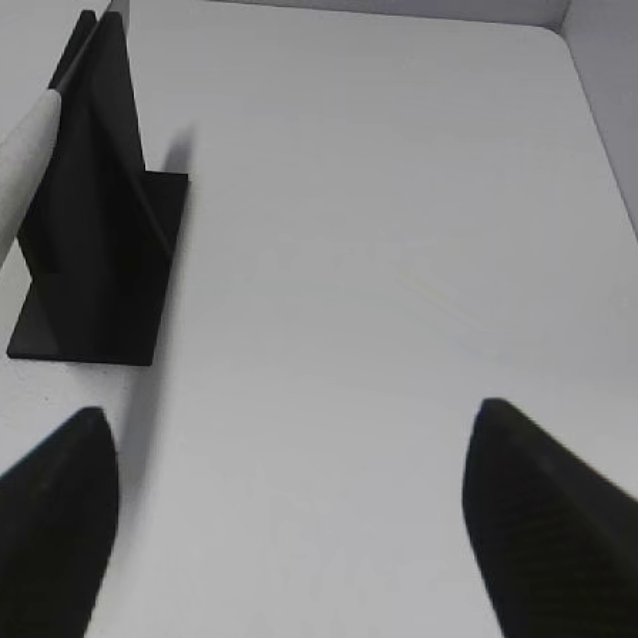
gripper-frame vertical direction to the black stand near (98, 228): down
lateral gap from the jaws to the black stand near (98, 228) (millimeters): 98 left
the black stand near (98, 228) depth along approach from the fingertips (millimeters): 252
